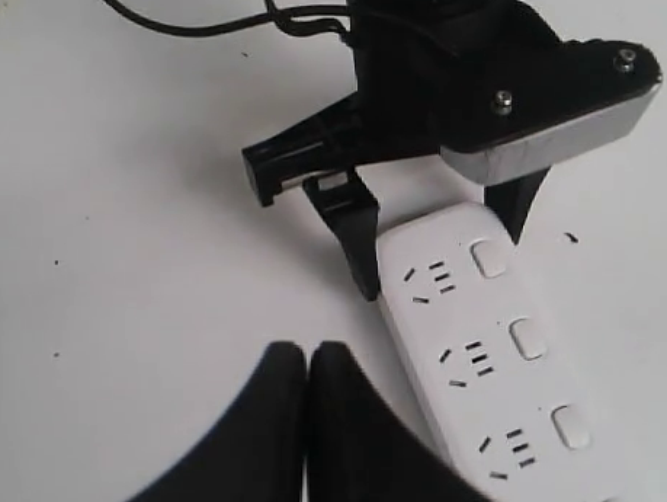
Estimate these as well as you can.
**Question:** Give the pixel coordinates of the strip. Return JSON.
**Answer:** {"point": [518, 393]}

